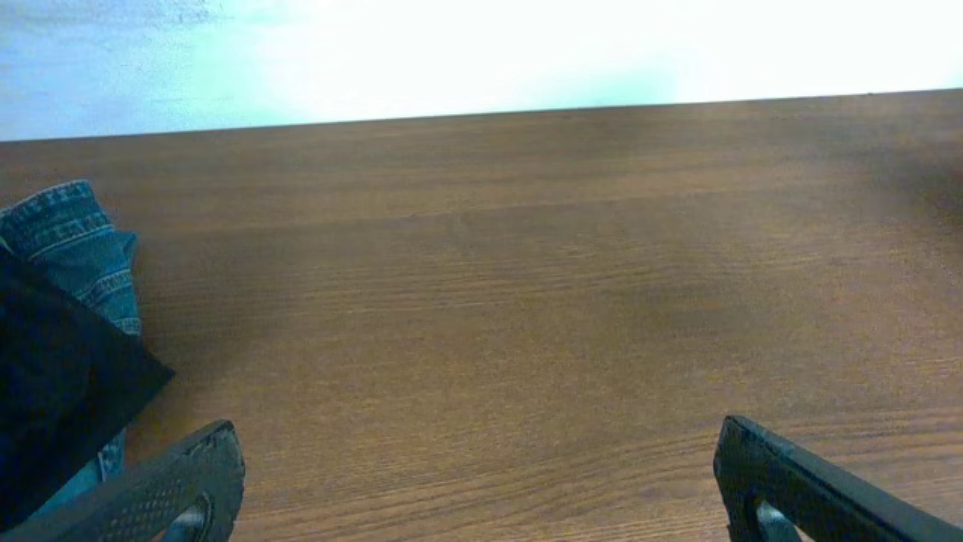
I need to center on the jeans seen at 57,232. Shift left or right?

Left

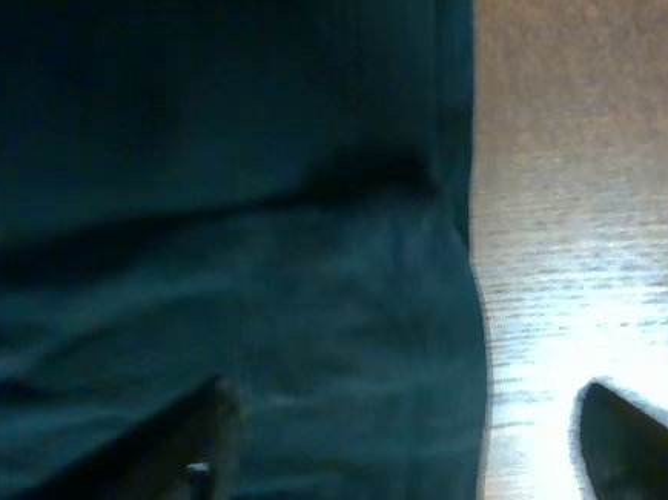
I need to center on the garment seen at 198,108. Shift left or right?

Left

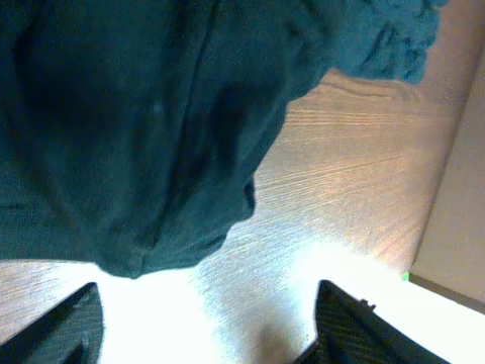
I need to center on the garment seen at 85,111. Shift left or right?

Left

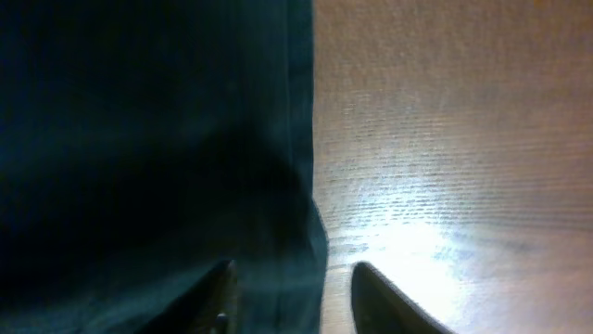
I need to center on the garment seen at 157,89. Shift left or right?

Left

